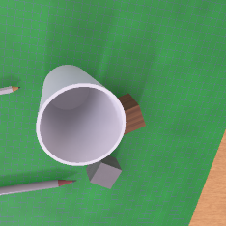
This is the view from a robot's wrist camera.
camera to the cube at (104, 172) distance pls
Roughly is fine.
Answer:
approx. 41 cm
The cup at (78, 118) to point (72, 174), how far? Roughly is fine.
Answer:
approx. 10 cm
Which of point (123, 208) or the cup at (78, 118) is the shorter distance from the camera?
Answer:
the cup at (78, 118)
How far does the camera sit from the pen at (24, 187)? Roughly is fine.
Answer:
approx. 41 cm
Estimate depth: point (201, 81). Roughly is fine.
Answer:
approx. 42 cm
